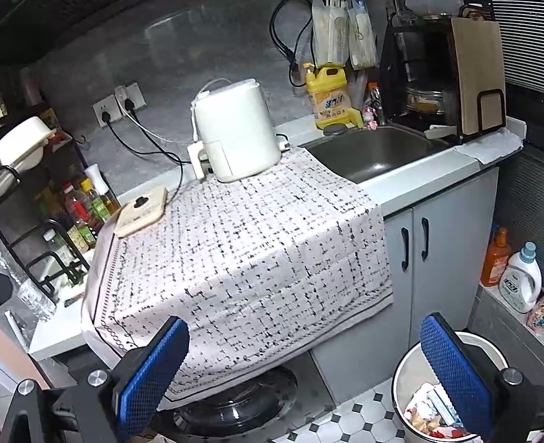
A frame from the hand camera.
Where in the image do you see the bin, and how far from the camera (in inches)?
(428, 383), 22.3 inches
